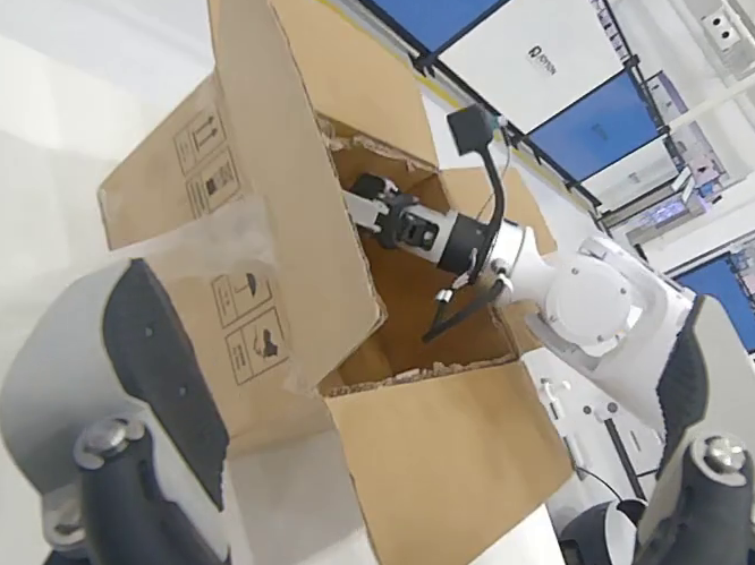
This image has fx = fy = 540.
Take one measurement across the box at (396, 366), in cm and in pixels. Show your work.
True size ≈ 38.0 cm
Opposite edges: (199, 86), (510, 528)
Size in pixels = √((510 - 199)² + (528 - 86)²) = 540 px
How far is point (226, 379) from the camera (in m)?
0.34
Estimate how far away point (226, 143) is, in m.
0.35
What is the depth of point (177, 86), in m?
1.48
